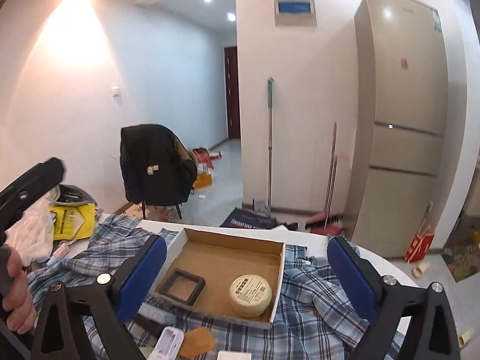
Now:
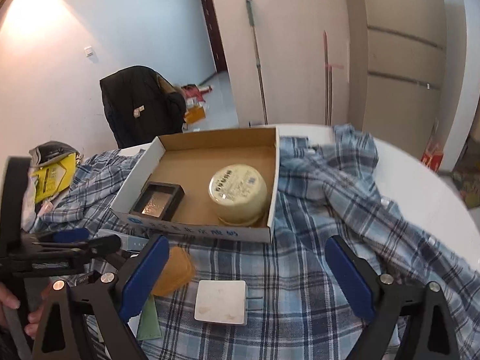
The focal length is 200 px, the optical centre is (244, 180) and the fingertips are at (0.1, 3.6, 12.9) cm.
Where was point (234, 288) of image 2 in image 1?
[243, 357]
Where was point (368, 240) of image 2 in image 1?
[338, 333]
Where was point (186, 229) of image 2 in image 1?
[209, 314]
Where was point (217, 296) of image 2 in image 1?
out of view
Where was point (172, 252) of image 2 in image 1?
[198, 330]
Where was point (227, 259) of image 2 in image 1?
[239, 338]
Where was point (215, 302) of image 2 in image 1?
out of view
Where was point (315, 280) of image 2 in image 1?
[298, 356]
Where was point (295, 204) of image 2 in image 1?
[290, 304]
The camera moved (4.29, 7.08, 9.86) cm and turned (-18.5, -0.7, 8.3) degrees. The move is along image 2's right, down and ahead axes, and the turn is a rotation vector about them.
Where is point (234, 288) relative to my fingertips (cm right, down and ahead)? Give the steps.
Match in image 1: (243, 357)
Lens distortion: too large to triangulate
Depth ≈ 17.3 cm
Right of the camera ≈ -1.0 cm
Down from the camera ≈ 10.5 cm
From the fingertips = (right, down, depth) − fingertips = (-1.0, 10.5, 17.3) − (0.1, 3.6, 12.9) = (-1.1, 6.9, 4.4) cm
Between the fingers? no
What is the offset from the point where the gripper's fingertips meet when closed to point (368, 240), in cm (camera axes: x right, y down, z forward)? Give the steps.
Match in image 1: (338, 333)
Lens distortion: too large to triangulate
Depth ≈ 18.6 cm
Right of the camera ≈ 13.8 cm
Down from the camera ≈ 6.8 cm
From the fingertips = (right, down, depth) − fingertips = (13.8, 6.8, 18.6) − (0.1, 3.6, 12.9) = (13.7, 3.2, 5.7) cm
Between the fingers? no
